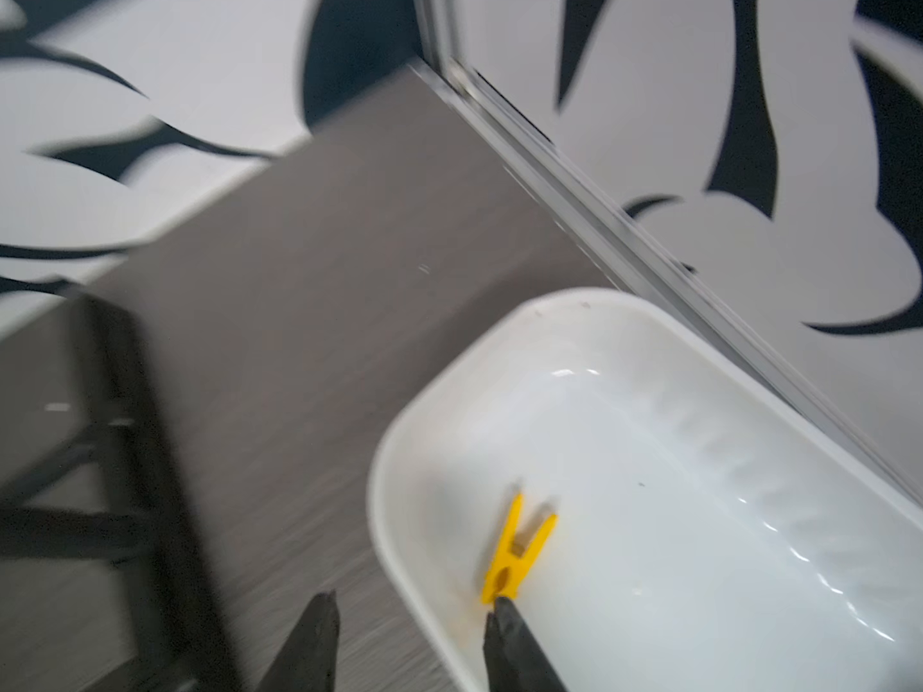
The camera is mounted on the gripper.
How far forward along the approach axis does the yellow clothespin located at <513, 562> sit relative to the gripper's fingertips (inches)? about 3.8 in
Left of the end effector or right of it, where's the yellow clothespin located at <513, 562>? right
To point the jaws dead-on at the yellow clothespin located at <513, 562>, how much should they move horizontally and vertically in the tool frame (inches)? 1.8 in right, then 3.7 in down
